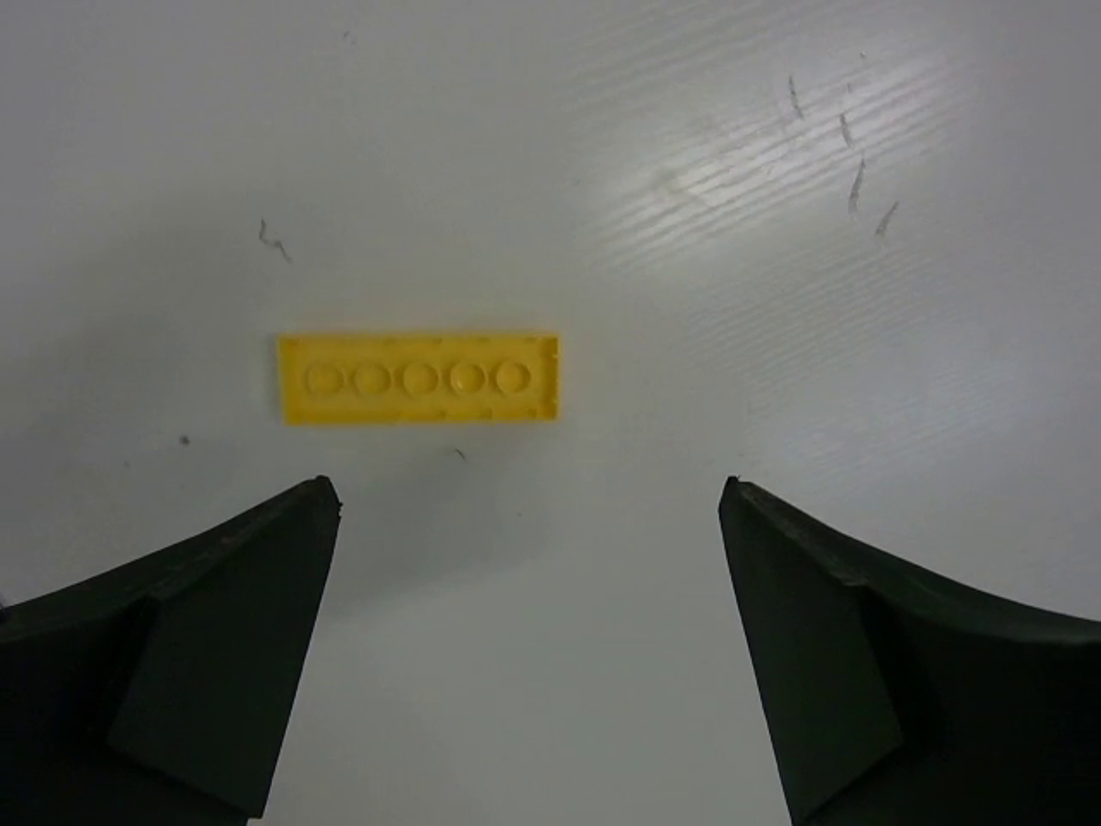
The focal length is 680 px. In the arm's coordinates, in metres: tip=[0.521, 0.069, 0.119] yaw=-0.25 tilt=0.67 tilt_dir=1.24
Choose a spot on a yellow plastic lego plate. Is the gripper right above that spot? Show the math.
Yellow plastic lego plate: at (484, 377)
Spot straight below the gripper: (519, 411)
Gap right in the picture ≈ -0.013 m
Gap up in the picture ≈ 0.013 m
Picture right, in the arm's axes = (cos(yaw), sin(yaw)) = (cos(-0.25), sin(-0.25)) = (0.969, -0.247)
Picture up, in the arm's axes = (-sin(yaw), cos(yaw)) = (0.247, 0.969)
Move = gap right * picture right + gap up * picture up = -0.013 * (0.969, -0.247) + 0.013 * (0.247, 0.969) = (-0.009, 0.016) m
Goal = tip + move = (0.521, 0.069) + (-0.009, 0.016) = (0.512, 0.085) m
Distance to move = sqrt((-0.009)^2 + 0.016^2) = 0.018 m
Lined up (within 0.02 m)? 0.018 < 0.02, so yes
